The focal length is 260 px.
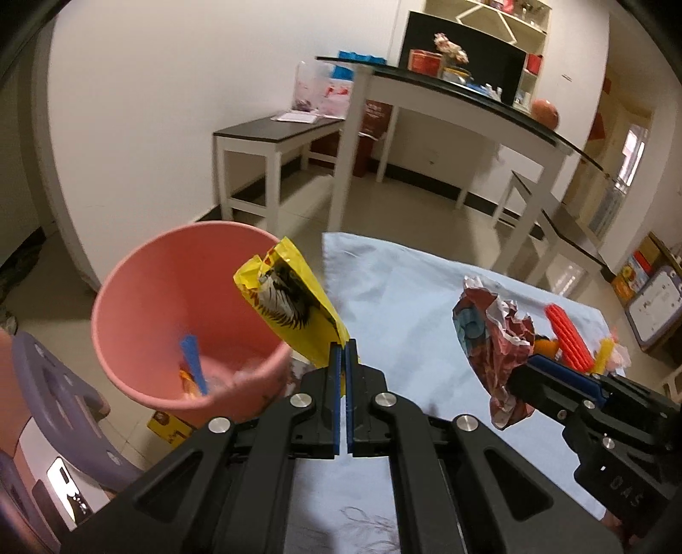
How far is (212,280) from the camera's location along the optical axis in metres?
0.317

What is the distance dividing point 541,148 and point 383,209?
3.340 ft

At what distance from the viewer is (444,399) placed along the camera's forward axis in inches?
8.30

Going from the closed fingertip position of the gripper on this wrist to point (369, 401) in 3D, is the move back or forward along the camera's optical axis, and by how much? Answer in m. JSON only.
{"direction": "back", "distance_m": 0.051}

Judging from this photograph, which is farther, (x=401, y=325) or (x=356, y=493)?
(x=401, y=325)

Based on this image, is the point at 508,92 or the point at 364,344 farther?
the point at 508,92

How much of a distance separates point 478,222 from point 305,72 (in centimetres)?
146.5

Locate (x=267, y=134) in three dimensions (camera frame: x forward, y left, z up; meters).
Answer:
(0.836, 0.275, 0.544)

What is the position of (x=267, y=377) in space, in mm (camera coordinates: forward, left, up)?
(173, 54, -69)

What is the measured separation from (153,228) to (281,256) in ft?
2.955

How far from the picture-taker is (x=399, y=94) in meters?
0.552

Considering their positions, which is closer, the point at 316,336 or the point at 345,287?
the point at 316,336

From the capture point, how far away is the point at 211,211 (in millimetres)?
1011

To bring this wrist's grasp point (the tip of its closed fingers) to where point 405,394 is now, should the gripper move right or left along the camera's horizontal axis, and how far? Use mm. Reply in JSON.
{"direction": "right", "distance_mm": 55}

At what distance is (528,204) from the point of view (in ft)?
2.044

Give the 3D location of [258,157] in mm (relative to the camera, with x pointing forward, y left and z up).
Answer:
(1222, 440, 648)

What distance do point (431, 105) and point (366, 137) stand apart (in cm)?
111.3

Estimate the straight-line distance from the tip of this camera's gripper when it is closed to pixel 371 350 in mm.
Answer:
109

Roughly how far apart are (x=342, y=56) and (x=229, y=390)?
1900 mm

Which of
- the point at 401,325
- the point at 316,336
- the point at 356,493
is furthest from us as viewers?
the point at 401,325

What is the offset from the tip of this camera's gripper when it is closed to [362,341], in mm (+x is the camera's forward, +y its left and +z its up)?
(106, -19, -20)

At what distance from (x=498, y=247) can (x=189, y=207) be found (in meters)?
1.662

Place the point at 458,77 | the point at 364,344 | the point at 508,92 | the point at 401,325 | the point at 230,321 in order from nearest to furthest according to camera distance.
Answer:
the point at 364,344 < the point at 401,325 < the point at 230,321 < the point at 458,77 < the point at 508,92

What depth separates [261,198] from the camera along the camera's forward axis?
53.62 inches

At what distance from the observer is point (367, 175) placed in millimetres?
1779

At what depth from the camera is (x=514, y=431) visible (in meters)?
0.187

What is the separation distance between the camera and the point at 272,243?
0.892ft
